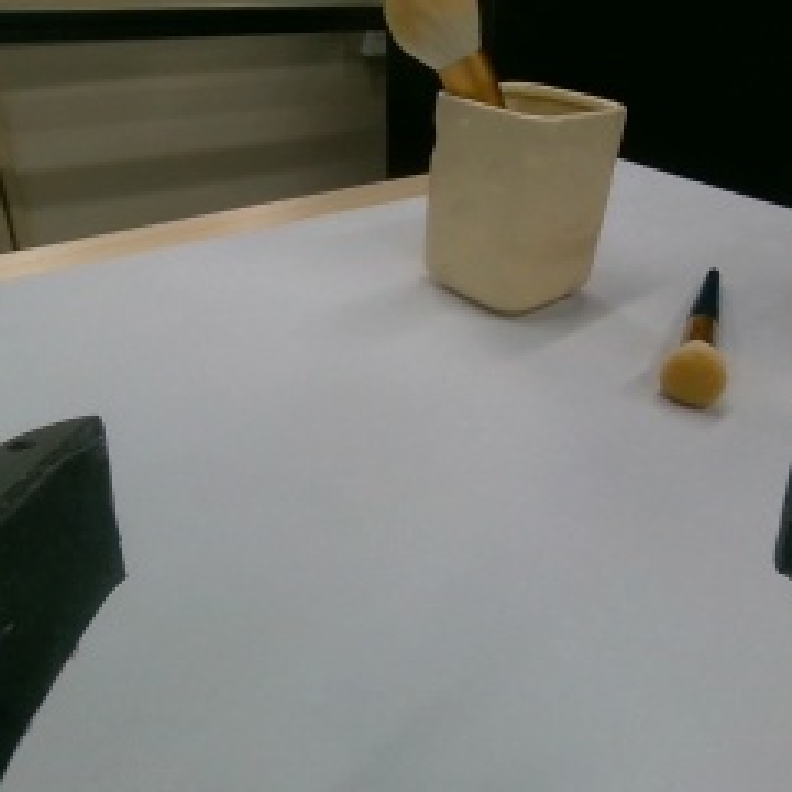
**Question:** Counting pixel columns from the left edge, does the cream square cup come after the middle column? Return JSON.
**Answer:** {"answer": "yes"}

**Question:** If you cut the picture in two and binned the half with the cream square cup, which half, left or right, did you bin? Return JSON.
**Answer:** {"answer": "right"}

